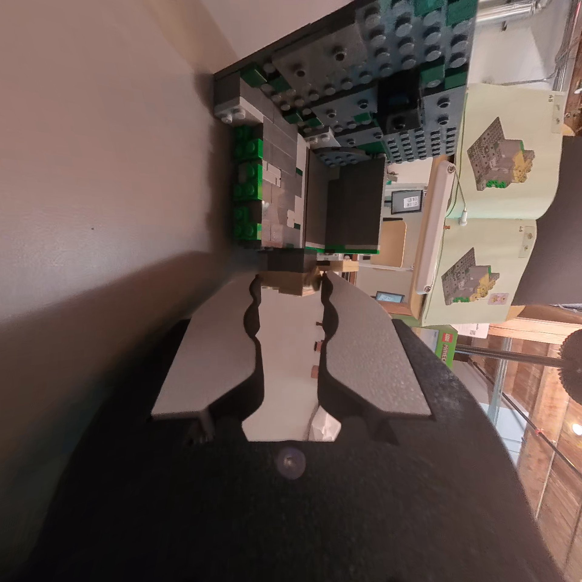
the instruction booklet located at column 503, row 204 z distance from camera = 15.4 in
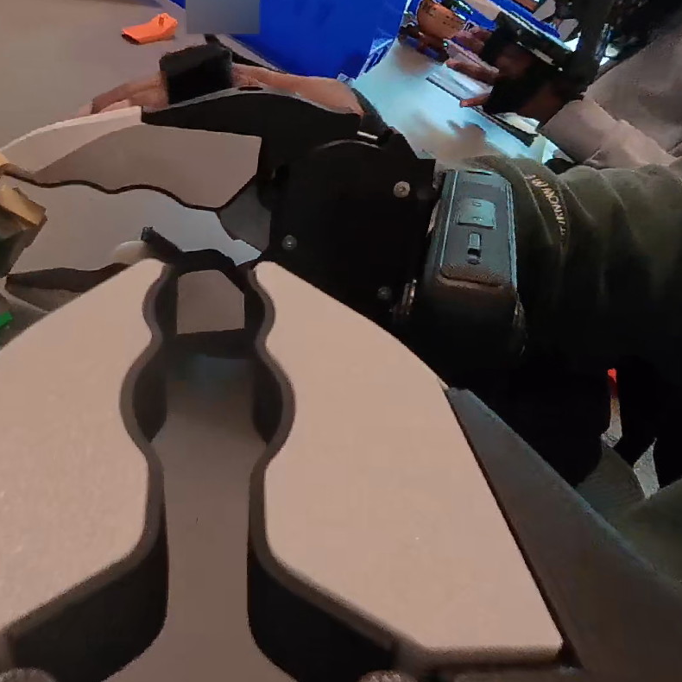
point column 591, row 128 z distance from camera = 37.3 in
